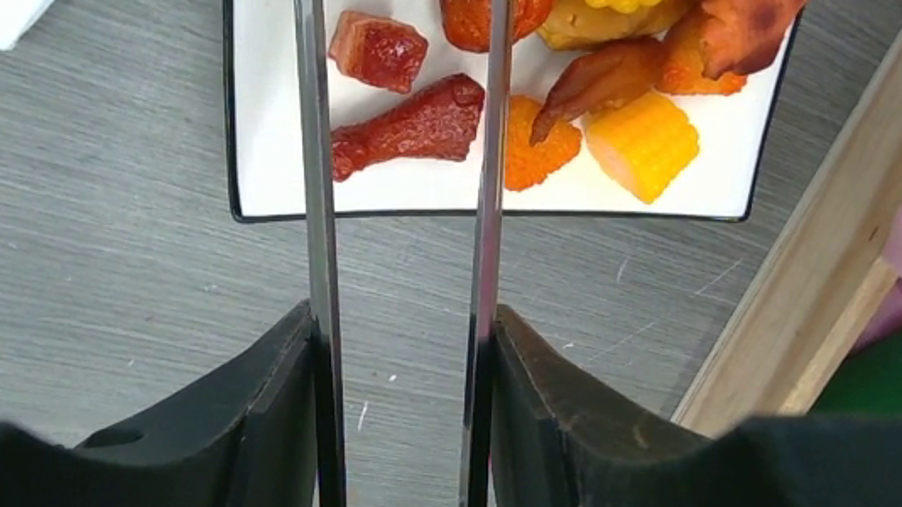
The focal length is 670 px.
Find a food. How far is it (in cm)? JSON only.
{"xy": [380, 51], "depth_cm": 20.1}
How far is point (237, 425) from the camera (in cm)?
7.9
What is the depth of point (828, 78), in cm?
29.0
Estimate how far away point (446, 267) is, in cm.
28.9
